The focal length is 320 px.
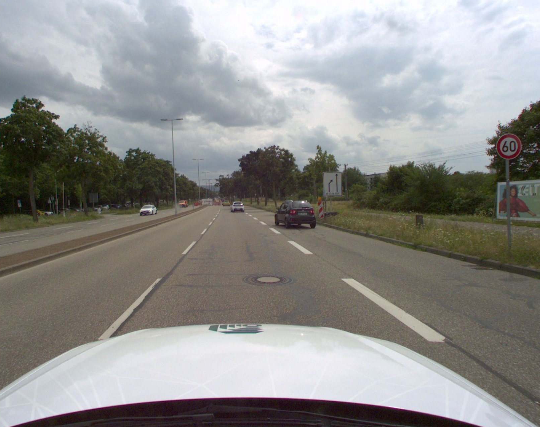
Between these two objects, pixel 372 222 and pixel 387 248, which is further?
pixel 372 222

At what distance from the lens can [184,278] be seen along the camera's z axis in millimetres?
6572

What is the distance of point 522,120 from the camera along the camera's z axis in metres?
32.3

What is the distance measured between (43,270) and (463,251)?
10.6m

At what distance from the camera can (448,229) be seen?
13.0 metres

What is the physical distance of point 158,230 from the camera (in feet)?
56.6

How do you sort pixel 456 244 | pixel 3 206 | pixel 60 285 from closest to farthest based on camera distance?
pixel 60 285
pixel 456 244
pixel 3 206

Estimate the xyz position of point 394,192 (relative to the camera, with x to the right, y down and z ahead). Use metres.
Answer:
(16.09, -2.80, 45.07)

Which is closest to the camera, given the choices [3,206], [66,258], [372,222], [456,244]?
[66,258]

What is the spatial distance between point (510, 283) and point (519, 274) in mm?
1042

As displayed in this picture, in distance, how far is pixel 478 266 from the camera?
8.38 meters

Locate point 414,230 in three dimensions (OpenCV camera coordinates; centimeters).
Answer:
(487, 57, 1193)

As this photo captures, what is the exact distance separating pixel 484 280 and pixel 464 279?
1.08 feet

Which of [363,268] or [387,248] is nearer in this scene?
[363,268]

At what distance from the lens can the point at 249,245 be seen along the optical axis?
11315mm

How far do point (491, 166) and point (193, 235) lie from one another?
111 feet

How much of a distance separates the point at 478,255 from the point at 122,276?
28.1 feet

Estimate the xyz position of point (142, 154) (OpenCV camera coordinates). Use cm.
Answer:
(-3079, -1392, 7355)

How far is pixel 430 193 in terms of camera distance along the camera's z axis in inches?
1530

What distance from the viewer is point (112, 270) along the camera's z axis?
7.24 meters

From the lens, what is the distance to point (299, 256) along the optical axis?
9.38 metres

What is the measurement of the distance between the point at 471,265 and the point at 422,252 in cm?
189
